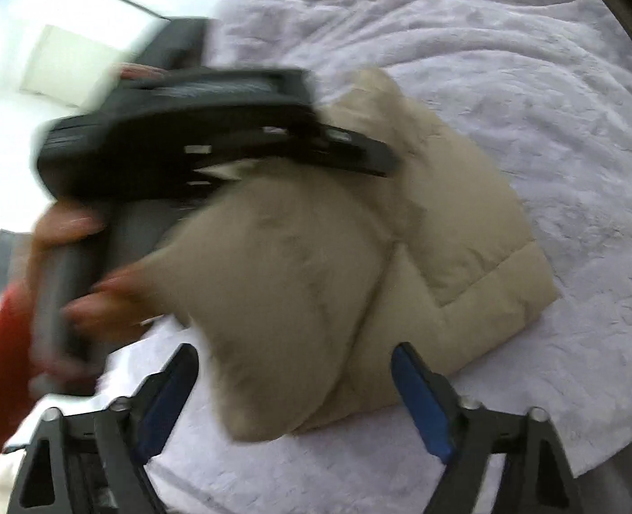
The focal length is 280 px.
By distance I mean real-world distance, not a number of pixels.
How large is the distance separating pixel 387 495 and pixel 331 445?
79 millimetres

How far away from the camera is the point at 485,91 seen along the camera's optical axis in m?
0.234

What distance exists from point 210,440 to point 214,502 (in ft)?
0.340

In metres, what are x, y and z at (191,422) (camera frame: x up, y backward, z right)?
(-0.239, -0.315, -0.177)

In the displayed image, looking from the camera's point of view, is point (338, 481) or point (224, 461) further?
point (224, 461)

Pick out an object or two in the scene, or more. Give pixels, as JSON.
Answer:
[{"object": "bedspread", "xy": [525, 103]}, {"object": "jacket", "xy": [346, 273]}]

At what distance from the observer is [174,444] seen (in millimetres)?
318

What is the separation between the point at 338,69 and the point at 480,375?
0.467 metres

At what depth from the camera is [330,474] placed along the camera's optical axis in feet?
0.695

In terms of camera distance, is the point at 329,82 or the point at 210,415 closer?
the point at 210,415

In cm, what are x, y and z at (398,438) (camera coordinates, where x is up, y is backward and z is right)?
(-15.5, -19.3, 7.5)

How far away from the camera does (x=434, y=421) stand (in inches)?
2.85

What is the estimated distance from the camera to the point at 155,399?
7.1 centimetres

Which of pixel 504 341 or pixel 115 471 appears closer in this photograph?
pixel 115 471

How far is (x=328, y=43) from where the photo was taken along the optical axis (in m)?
0.440

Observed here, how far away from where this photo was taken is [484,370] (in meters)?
0.172

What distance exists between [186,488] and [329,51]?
805 millimetres

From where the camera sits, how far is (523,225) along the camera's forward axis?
0.171 metres
